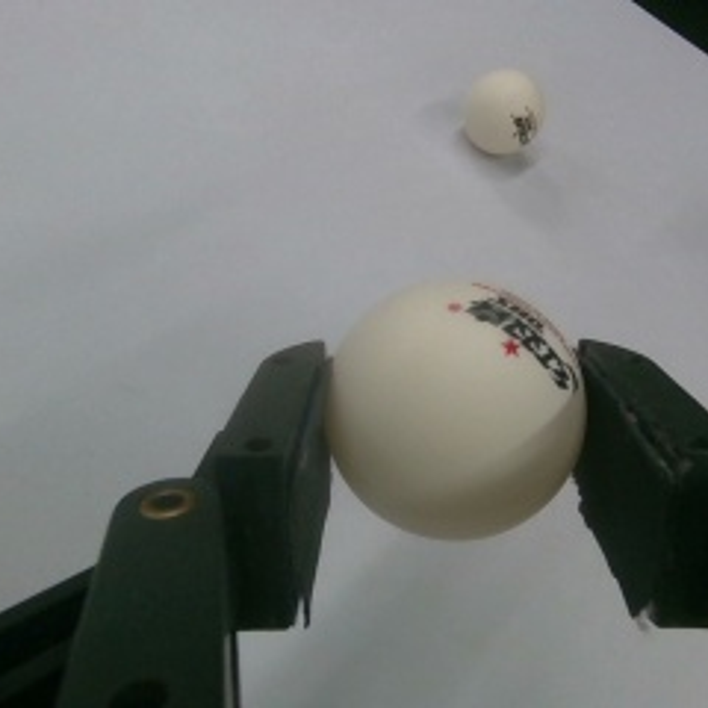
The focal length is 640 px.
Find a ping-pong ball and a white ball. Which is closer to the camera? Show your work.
Ping-pong ball: at (455, 390), depth ≈ 7.2 cm
White ball: at (505, 110), depth ≈ 29.7 cm
Depths: 7.2 < 29.7
Closer to the camera: ping-pong ball
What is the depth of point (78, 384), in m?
0.198
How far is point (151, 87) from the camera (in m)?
0.281
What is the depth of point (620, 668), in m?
0.196
